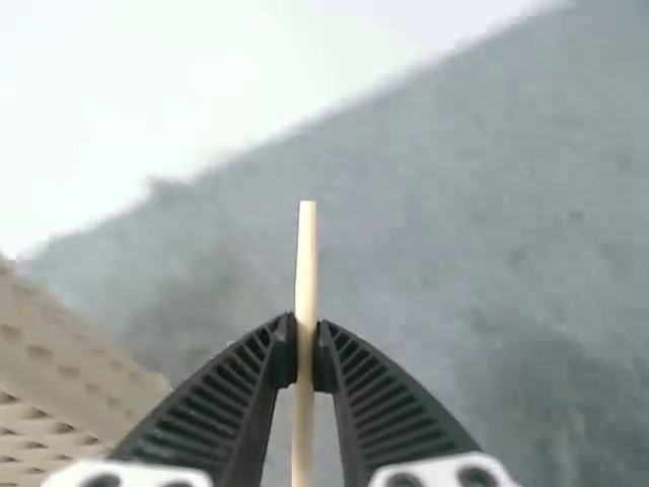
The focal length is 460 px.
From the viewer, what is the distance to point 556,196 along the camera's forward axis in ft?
0.88

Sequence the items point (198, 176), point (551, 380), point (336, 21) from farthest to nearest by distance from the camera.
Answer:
point (198, 176) → point (336, 21) → point (551, 380)

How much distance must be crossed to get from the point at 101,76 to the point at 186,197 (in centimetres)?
12.4

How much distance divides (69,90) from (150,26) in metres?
0.09

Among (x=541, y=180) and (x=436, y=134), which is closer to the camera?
(x=541, y=180)

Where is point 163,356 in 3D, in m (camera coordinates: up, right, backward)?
(-0.076, -0.116, -0.310)

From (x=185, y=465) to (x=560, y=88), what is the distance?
34.6 centimetres

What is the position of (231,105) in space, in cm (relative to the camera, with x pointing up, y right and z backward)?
(13.2, -9.8, -43.4)

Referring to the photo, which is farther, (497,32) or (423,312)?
(497,32)

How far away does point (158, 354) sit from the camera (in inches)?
12.32

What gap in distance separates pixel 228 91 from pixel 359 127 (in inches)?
5.13

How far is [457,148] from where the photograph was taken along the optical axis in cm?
32.8

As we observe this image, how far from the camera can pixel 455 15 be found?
0.41 meters

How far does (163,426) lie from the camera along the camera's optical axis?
8.6cm

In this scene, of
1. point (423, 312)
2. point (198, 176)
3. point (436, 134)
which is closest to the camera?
point (423, 312)

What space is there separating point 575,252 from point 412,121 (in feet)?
0.59

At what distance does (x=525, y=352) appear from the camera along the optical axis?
0.22 metres

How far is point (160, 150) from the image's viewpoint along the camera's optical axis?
0.45 meters

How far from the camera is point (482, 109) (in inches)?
13.69

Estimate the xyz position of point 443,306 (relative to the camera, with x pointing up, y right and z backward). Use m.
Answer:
(-0.034, 0.059, -0.249)

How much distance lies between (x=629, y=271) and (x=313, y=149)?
0.856ft

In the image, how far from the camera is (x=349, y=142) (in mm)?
388
